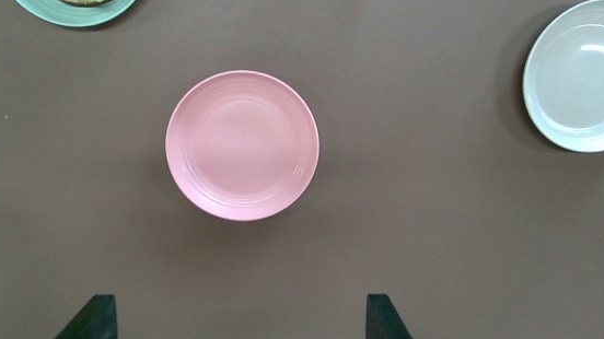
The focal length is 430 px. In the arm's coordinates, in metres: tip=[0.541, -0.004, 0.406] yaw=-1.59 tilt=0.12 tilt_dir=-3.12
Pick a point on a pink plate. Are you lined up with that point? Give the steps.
Pink plate: pixel (242, 139)
Where the gripper would land: (260, 128)
Offset right in the picture: about -0.025 m
Offset up in the picture: about -0.015 m
Picture right, in the arm's axes = (cos(yaw), sin(yaw)) = (cos(-1.59), sin(-1.59)) = (-0.019, -1.000)
Picture up, in the arm's axes = (-sin(yaw), cos(yaw)) = (1.000, -0.019)
Move = offset right * picture right + offset up * picture up = -0.025 * (-0.019, -1.000) + (-0.015) * (1.000, -0.019) = (-0.015, 0.025) m
Target = tip + move = (0.541, -0.004) + (-0.015, 0.025) = (0.526, 0.021) m
Length of the move = sqrt((-0.015)^2 + 0.025^2) = 0.029 m
Lined up (within 0.02 m)? 0.029 >= 0.02, so no
